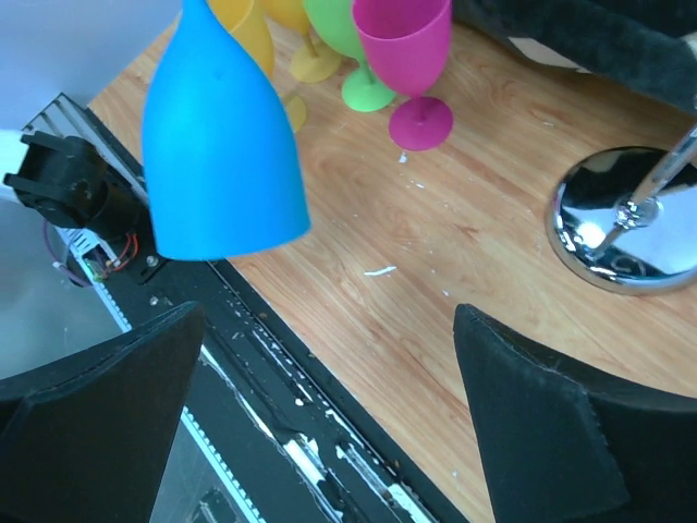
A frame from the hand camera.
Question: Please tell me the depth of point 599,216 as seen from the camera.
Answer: Its depth is about 39.1 cm.

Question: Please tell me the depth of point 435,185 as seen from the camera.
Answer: Its depth is about 46.8 cm.

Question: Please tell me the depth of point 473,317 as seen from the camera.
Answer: Its depth is about 13.2 cm.

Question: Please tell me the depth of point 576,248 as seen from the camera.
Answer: Its depth is about 38.9 cm.

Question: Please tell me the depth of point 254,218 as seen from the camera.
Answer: Its depth is about 19.9 cm.

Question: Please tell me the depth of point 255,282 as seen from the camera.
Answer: Its depth is about 48.6 cm.

